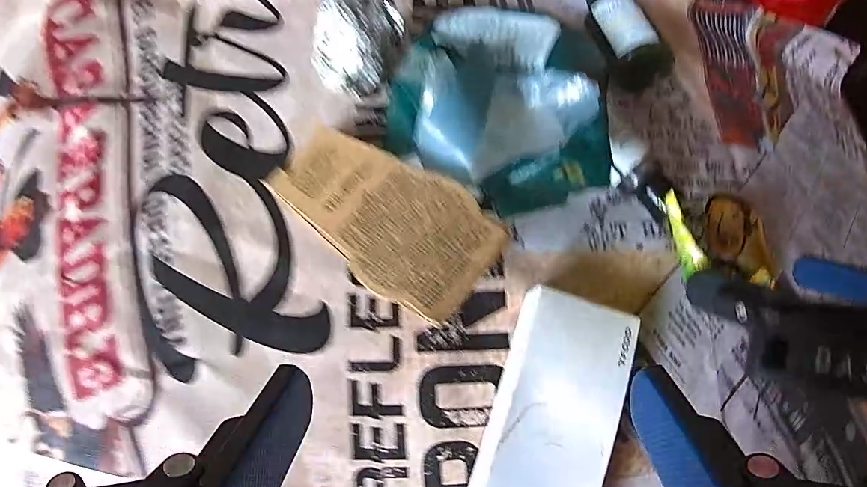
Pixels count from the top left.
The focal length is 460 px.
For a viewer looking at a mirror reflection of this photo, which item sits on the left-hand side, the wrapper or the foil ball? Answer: the wrapper
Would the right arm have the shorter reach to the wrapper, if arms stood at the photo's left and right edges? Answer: yes
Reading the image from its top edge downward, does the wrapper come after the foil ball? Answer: yes
